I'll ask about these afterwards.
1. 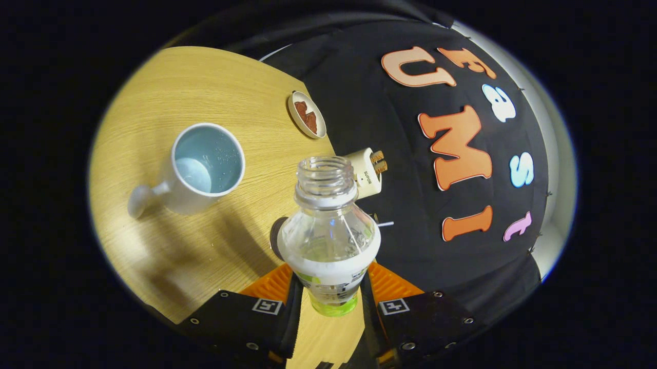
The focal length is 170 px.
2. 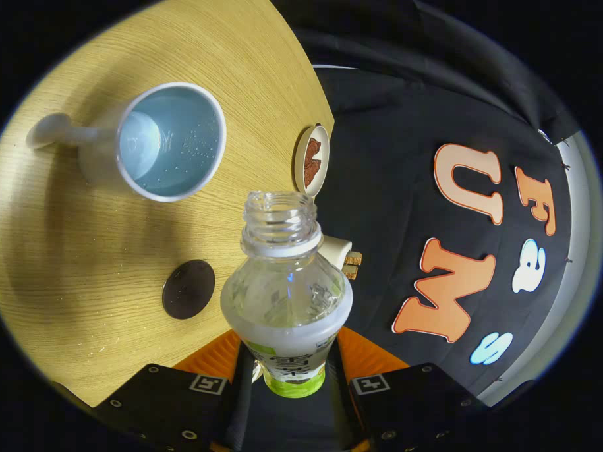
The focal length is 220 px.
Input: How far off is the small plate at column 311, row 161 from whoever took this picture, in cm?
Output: 53.4cm
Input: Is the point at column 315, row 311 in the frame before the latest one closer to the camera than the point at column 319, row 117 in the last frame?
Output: yes
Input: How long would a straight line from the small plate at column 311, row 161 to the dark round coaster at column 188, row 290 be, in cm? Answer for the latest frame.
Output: 44.2cm
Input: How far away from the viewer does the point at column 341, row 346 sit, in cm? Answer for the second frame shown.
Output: 10.3cm
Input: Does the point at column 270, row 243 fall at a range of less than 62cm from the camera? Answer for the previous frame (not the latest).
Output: yes
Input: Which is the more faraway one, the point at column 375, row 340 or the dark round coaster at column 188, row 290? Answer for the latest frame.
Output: the point at column 375, row 340
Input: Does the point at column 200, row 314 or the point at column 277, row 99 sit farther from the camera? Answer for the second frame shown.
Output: the point at column 277, row 99
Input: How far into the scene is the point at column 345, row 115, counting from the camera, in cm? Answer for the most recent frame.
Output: 69.9cm
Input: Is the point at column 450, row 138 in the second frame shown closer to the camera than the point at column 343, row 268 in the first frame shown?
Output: no
